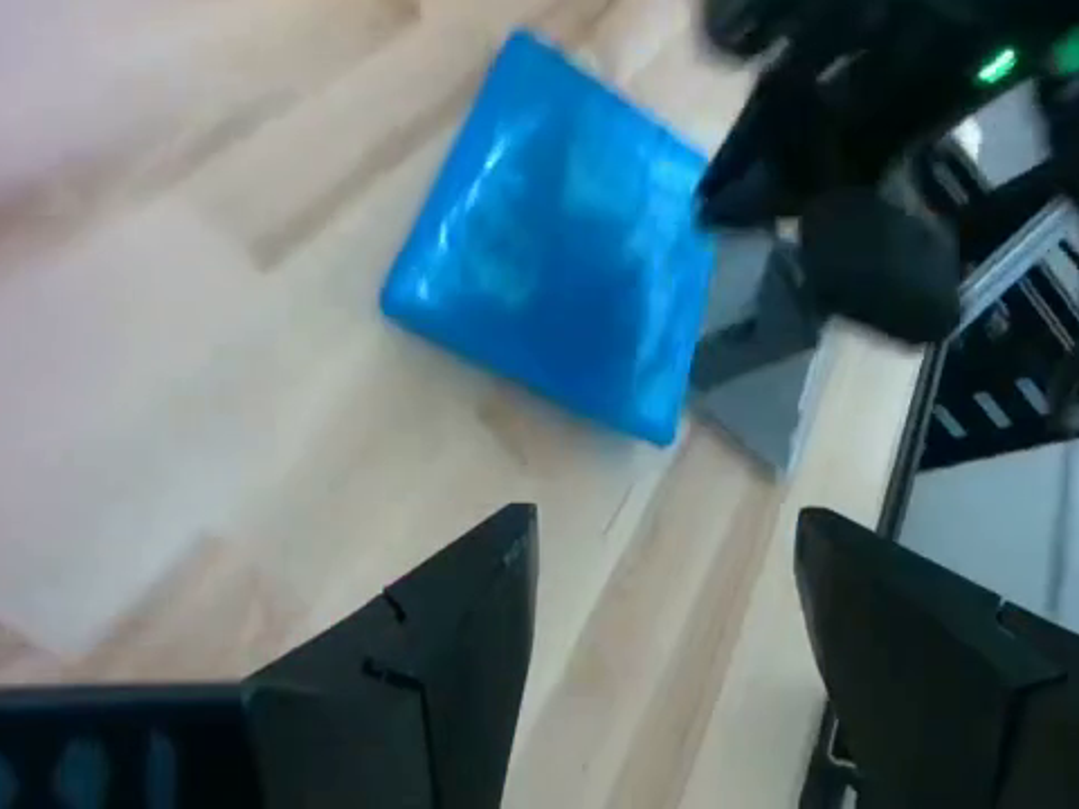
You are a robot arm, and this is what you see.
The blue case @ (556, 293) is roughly 14 centimetres across.
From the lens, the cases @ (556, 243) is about 32 centimetres away.
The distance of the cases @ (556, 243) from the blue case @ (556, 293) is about 2 centimetres.
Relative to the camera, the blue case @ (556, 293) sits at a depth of 32 centimetres.
